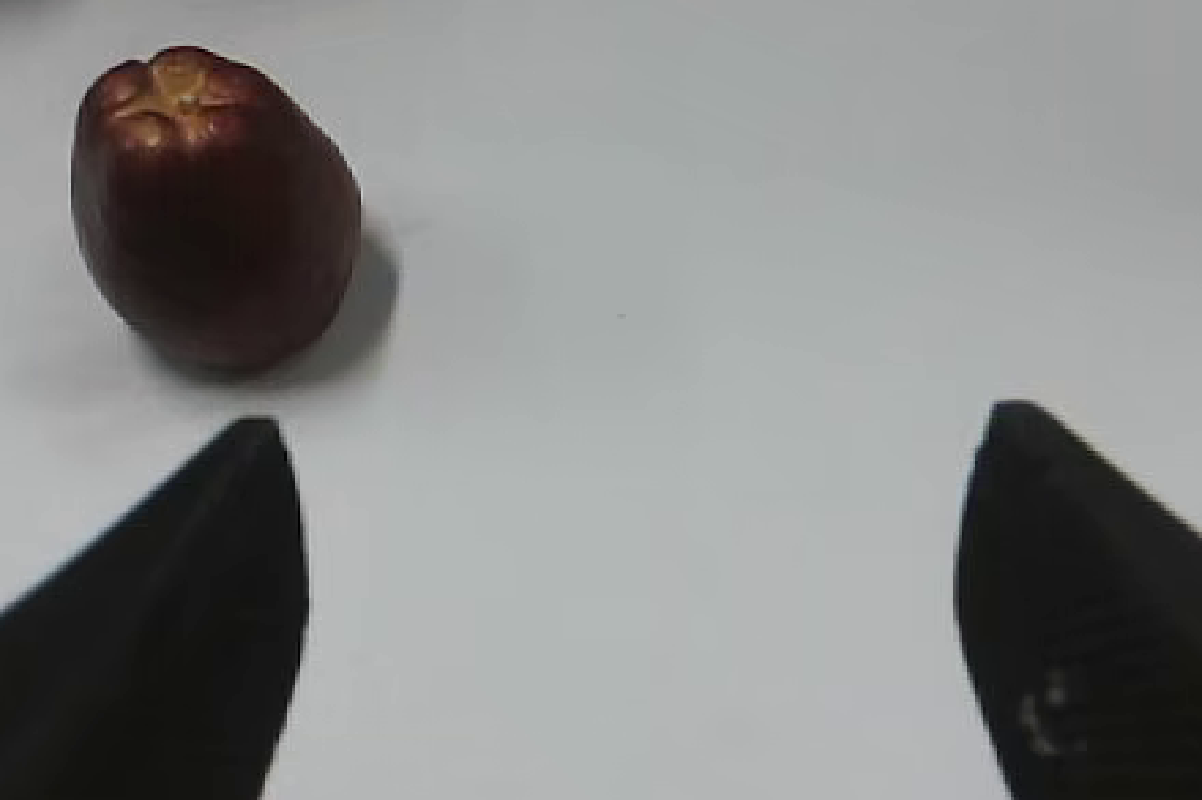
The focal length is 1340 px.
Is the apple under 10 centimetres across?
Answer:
yep
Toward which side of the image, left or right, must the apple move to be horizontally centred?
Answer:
right
